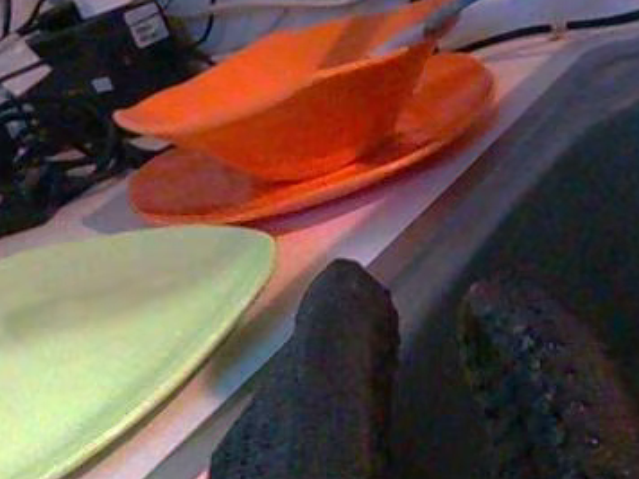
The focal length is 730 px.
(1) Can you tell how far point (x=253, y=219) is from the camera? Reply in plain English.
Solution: I'd estimate 349mm.
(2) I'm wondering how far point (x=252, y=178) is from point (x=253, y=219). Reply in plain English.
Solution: Just about 46mm.
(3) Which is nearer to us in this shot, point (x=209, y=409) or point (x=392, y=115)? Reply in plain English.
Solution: Point (x=209, y=409) is nearer the lens.
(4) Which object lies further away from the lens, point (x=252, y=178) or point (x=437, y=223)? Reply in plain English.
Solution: Probably point (x=252, y=178).
